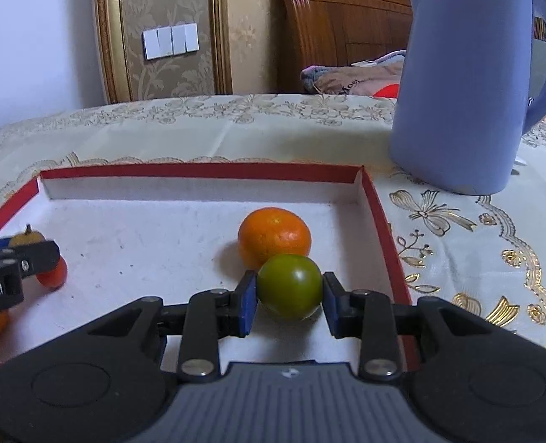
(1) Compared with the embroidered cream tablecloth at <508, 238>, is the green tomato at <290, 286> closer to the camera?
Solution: Yes
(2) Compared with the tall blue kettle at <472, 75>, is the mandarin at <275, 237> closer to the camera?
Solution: Yes
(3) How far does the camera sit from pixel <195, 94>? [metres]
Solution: 0.930 metres
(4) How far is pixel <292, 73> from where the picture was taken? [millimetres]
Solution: 1045 millimetres
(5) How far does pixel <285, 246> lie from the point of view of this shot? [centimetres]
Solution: 17.5 centimetres
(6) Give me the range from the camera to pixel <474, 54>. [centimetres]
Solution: 19.9 centimetres
